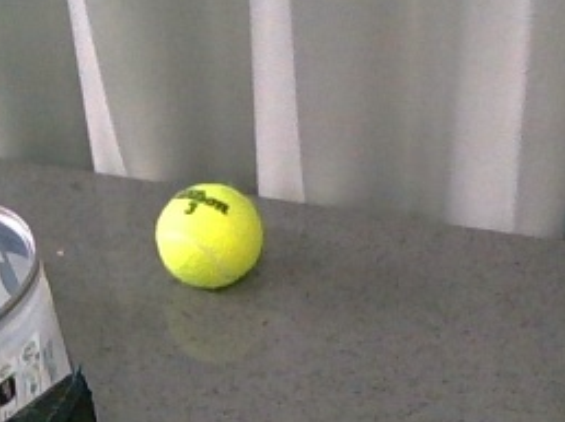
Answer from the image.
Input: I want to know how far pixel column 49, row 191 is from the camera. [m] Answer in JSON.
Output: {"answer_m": 0.726}
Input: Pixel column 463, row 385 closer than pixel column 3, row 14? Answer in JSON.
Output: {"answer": true}
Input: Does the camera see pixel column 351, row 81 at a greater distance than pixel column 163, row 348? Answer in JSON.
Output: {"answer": true}
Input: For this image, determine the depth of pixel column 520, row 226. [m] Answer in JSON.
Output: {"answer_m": 0.645}
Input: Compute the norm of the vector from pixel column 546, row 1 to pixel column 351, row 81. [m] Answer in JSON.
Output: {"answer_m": 0.158}
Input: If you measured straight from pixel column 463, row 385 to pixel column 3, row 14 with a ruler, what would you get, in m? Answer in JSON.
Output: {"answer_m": 0.459}
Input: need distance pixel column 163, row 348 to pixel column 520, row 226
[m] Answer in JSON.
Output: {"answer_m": 0.279}
